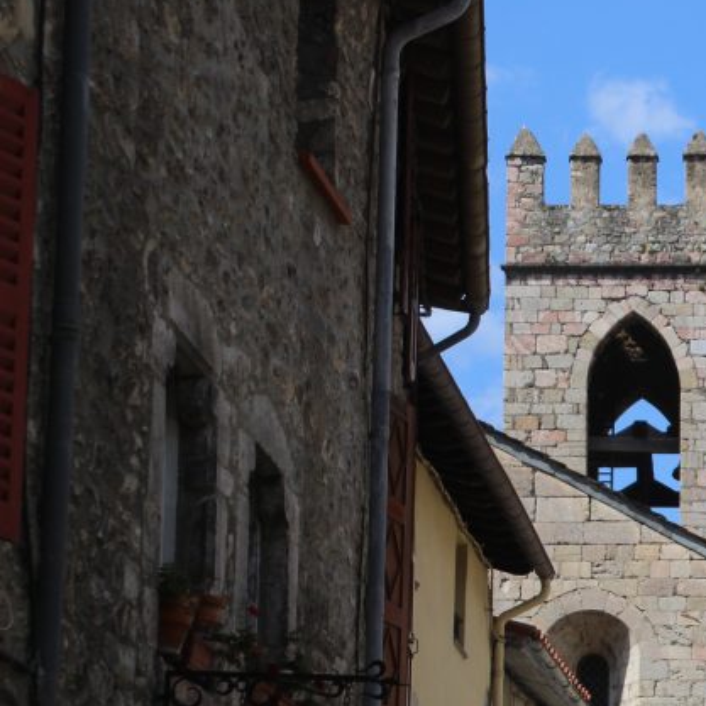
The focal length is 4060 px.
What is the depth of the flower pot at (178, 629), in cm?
1200.7
